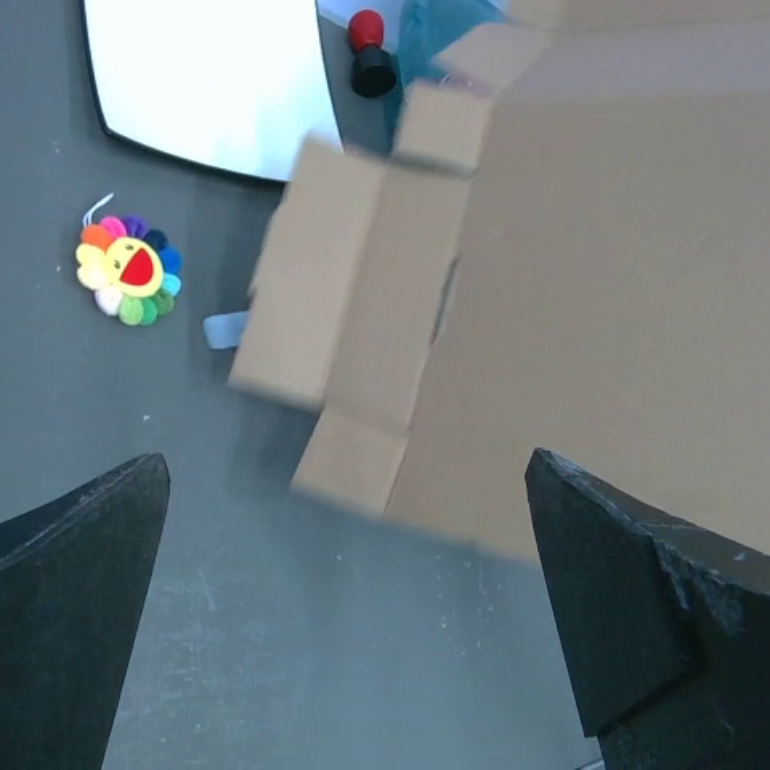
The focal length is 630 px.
Input: Looking down the gripper's axis, how far ahead of the tips is the rainbow-petalled flower toy seen at (130, 265) (centimeters)? Leave out the unit.
Output: 23.0
Input: In image terms, is the rainbow-petalled flower toy seen at (130, 265) left of the end effector? Write 1 for yes and 0 for no.
Output: 1
